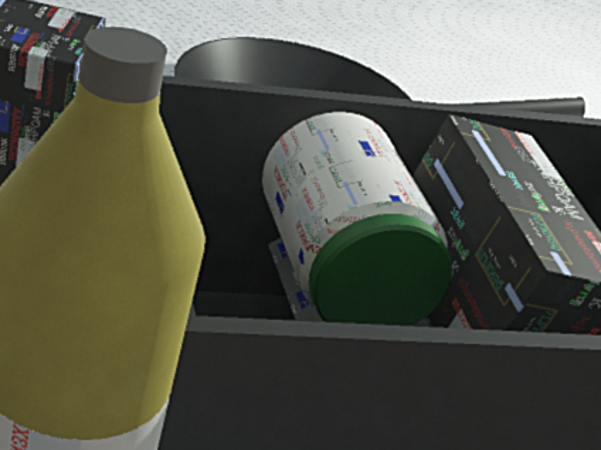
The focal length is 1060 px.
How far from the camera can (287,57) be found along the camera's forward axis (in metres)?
1.111

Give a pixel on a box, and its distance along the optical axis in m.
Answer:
(518, 238), 0.602 m

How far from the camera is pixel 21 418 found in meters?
0.420

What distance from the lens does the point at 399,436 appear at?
0.548 m

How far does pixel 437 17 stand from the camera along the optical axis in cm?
141.0

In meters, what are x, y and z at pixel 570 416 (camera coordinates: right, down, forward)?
(0.139, 0.100, 0.569)

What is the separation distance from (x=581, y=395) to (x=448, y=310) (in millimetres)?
109

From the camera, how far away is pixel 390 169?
63.7cm

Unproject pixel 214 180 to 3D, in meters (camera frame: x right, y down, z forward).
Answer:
(-0.059, -0.031, 0.731)

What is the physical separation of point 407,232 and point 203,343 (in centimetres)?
15.9

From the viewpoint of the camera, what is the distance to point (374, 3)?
4.605ft

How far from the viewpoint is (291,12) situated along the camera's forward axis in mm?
1312

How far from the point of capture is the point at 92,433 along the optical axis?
424 mm
